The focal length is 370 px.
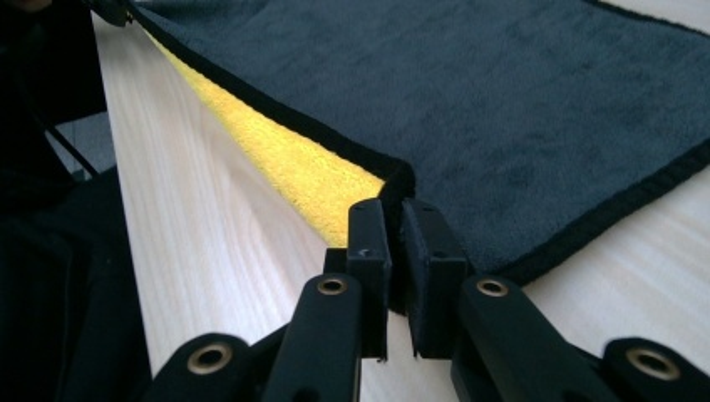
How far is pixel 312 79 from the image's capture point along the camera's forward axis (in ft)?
0.844

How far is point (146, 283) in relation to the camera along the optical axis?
182 millimetres

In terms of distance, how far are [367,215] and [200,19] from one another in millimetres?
325

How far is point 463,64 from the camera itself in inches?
9.30

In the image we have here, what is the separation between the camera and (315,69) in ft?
0.865

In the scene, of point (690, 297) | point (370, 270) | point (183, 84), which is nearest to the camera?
point (370, 270)

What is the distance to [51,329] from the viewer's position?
242 mm

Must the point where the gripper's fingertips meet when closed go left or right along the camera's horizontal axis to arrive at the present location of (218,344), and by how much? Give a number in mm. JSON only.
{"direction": "left", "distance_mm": 30}

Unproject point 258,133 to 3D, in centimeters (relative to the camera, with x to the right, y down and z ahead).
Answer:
(-5.9, -4.2, 22.6)

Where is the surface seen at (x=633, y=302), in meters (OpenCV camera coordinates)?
(0.106, 0.039, 0.138)

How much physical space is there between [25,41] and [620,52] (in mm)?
479

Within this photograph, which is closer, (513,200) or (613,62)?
(513,200)

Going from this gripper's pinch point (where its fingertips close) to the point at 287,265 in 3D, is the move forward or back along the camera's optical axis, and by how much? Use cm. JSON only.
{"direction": "forward", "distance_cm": 6.1}

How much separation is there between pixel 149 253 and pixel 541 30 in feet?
0.910

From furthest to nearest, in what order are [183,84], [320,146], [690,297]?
[183,84], [320,146], [690,297]

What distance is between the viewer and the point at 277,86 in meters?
0.258

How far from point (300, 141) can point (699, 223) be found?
19.2 cm

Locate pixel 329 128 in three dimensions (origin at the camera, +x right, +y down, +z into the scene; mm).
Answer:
(-15, -43, 218)

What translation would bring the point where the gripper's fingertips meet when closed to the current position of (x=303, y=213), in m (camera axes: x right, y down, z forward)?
(-0.035, 0.000, 0.074)

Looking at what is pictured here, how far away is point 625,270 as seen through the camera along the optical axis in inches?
5.71

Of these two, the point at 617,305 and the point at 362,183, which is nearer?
the point at 617,305

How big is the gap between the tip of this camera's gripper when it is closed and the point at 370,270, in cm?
3.9

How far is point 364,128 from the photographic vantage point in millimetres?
218

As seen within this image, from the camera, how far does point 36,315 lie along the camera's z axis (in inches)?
9.62

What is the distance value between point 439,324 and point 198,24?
0.351m

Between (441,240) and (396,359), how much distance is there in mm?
81

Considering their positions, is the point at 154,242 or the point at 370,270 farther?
the point at 154,242
